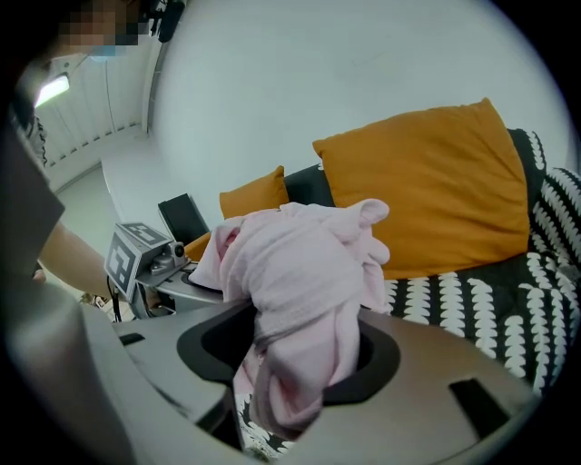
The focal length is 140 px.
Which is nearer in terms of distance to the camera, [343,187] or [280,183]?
[343,187]

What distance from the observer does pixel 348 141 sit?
0.262m

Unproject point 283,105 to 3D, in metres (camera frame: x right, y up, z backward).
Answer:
(-0.027, 0.532, -0.455)

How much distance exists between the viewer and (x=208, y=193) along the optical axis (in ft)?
3.761

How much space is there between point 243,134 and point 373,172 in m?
0.726

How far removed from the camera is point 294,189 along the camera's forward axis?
533 millimetres

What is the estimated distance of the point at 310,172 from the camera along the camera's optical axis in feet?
1.555

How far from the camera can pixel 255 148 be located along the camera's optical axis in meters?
0.652

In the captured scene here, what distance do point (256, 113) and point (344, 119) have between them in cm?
43.8

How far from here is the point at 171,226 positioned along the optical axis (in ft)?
4.274

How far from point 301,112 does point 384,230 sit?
0.523 m

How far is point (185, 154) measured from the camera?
112.2cm

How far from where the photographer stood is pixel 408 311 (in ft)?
0.602

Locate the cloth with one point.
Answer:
[300,291]

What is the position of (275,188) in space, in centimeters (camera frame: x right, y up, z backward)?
(-4.9, 14.6, -44.3)

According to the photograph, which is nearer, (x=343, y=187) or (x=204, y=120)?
(x=343, y=187)

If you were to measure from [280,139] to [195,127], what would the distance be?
92.7 cm

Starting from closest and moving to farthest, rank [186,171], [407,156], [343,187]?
[407,156] < [343,187] < [186,171]
